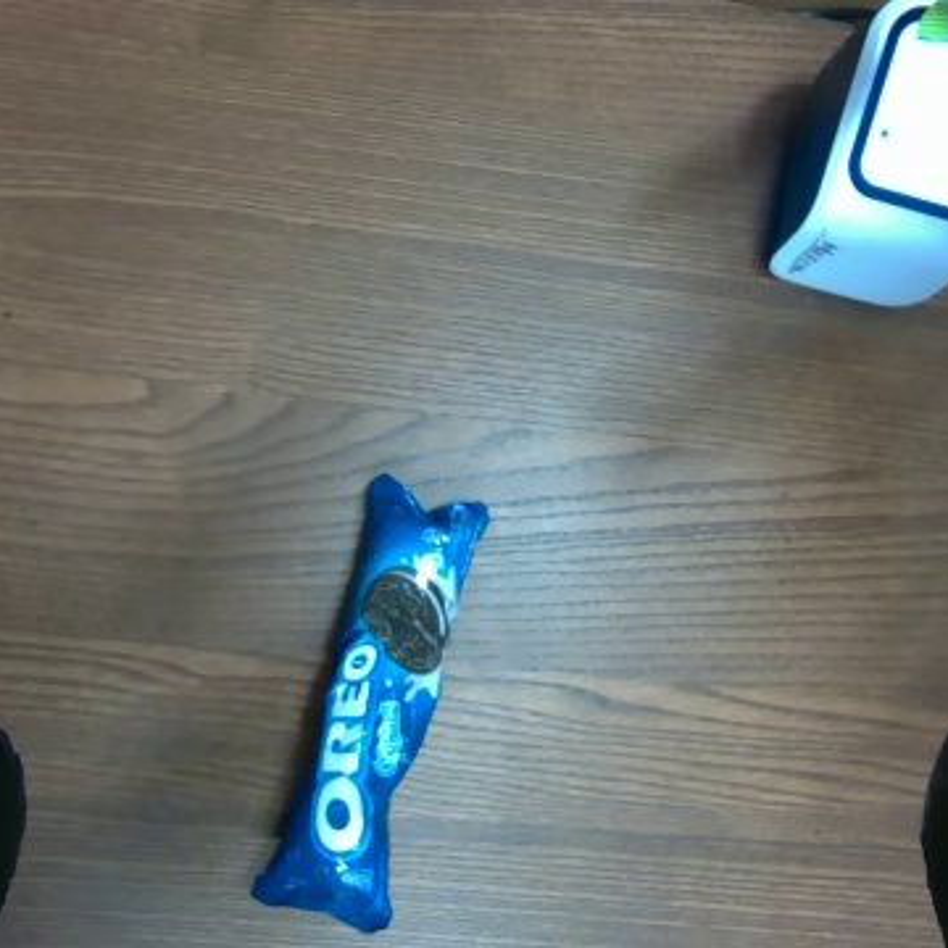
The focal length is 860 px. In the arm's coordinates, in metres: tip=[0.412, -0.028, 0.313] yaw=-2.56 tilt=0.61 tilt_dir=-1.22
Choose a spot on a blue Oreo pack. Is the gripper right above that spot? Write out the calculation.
Blue Oreo pack: pixel (327, 872)
Spot straight below the gripper: (356, 637)
Gap right in the image ≈ -0.009 m
Gap up in the image ≈ -0.098 m
Image right, in the arm's axes = (cos(yaw), sin(yaw)) = (cos(-2.56), sin(-2.56)) = (-0.836, -0.549)
Image up, in the arm's axes = (-sin(yaw), cos(yaw)) = (0.549, -0.836)
Move = gap right · image right + gap up · image up = -0.009 · (-0.836, -0.549) + (-0.098) · (0.549, -0.836) = (-0.046, 0.087) m
Goal = tip + move = (0.412, -0.028) + (-0.046, 0.087) = (0.366, 0.059) m
Length of the move = √((-0.046)² + 0.087²) = 0.098 m
Lined up (within 0.02 m)? 0.098 ≥ 0.02, so no
